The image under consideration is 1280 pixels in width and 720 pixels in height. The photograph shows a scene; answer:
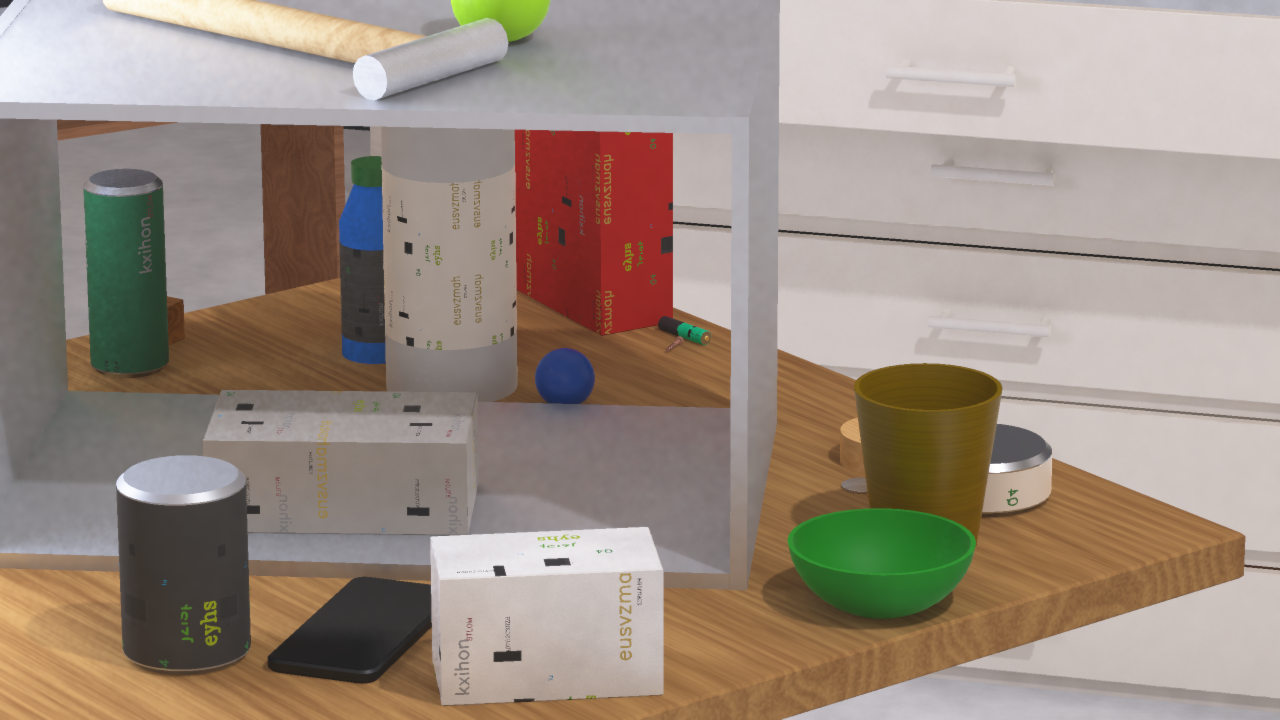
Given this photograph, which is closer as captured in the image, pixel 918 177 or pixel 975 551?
pixel 975 551

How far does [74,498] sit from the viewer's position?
305.9 centimetres

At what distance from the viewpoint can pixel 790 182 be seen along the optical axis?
14.453 feet

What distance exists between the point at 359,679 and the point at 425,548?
0.193 meters

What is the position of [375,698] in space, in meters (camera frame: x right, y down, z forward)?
(-0.150, 0.192, 2.778)

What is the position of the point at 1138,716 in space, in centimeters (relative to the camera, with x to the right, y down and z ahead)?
(45.2, 32.3, 444.5)

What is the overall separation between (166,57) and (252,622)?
0.353m

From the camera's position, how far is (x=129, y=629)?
2.815 metres

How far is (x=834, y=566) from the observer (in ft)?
9.637

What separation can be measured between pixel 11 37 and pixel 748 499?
1.768ft

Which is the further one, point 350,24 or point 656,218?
point 656,218

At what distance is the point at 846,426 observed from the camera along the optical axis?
3150 millimetres

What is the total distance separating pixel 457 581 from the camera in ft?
8.999

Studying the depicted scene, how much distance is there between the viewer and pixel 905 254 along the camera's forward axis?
4397mm

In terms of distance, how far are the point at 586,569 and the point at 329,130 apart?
1.796 metres

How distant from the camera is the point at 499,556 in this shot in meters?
2.774

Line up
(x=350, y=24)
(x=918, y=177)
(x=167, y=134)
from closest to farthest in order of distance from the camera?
(x=350, y=24), (x=918, y=177), (x=167, y=134)
